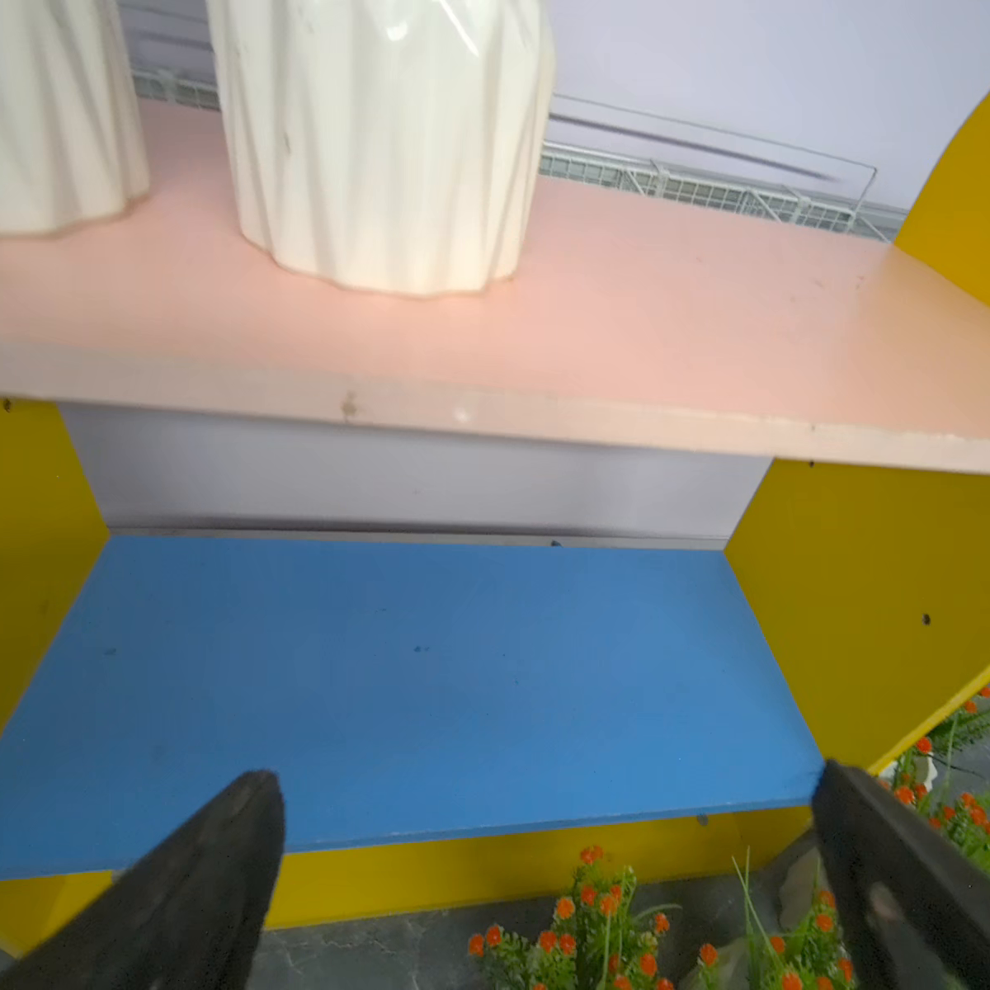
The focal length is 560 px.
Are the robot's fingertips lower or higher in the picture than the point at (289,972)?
higher
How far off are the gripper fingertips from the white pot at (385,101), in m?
0.146 m
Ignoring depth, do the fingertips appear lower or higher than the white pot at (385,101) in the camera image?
lower
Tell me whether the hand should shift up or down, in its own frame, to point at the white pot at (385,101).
up
